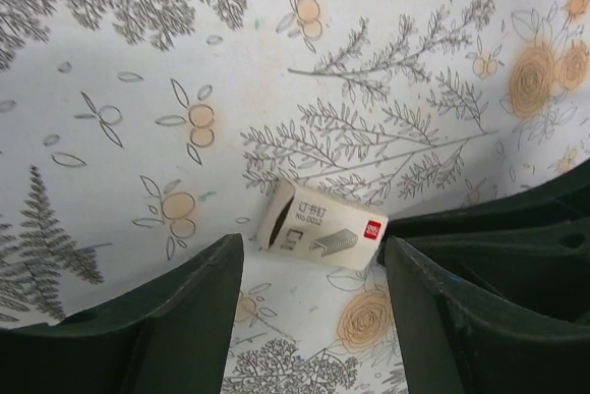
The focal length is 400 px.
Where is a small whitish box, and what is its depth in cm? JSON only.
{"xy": [312, 224], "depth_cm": 16.8}
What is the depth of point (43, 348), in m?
0.044
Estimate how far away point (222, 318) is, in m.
0.119
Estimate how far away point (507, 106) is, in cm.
23.3
